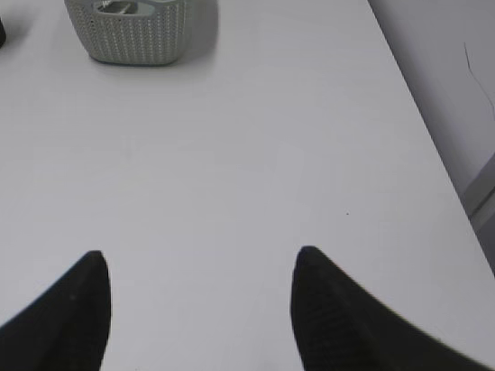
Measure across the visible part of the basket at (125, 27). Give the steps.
True span ≈ 12.7 cm
Edges: (74, 27), (189, 27)
Span in pixels = 189 − 74 = 115 px
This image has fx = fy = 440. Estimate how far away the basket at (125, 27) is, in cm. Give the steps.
Distance = focal length × true span / span in pixels = 440 × 12.7 / 115 = 48.6 cm
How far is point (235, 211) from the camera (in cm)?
40.0
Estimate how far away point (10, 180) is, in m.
0.417
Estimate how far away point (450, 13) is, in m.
0.521
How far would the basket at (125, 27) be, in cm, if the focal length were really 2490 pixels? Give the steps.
Distance = focal length × true span / span in pixels = 2490 × 12.7 / 115 = 275.0 cm
